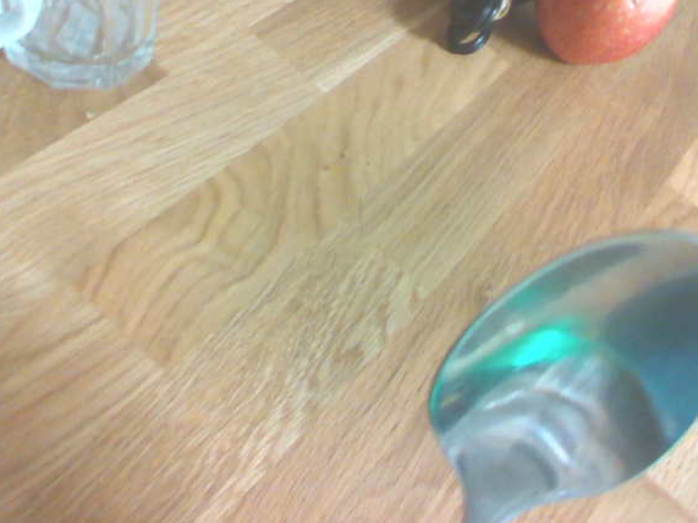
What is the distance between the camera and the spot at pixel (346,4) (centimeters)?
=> Close to 37.7cm.
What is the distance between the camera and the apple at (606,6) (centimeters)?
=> Close to 36.1cm.
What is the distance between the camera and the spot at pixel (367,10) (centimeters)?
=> Close to 37.9cm.
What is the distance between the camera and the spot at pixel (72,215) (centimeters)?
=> Close to 27.7cm.
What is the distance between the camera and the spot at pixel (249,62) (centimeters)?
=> Close to 33.9cm.
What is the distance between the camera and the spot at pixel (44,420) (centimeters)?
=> Close to 23.9cm.
